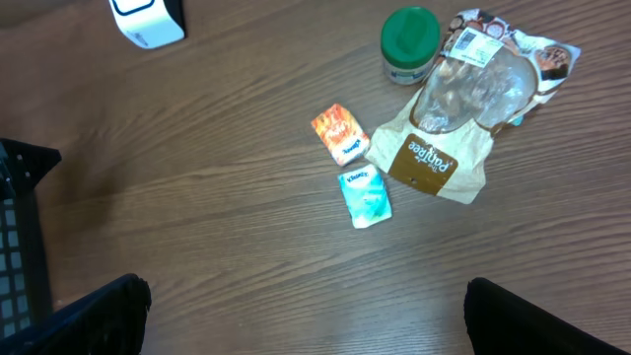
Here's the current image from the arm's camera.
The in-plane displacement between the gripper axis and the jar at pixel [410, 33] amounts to 108 millimeters right and 69 millimeters up.
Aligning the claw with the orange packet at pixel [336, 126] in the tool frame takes 30 millimeters right and 48 millimeters down.
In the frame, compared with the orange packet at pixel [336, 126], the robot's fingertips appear lower.
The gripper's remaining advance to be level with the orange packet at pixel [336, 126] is 351 millimeters.
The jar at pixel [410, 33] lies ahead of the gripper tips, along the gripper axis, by 323 millimeters.
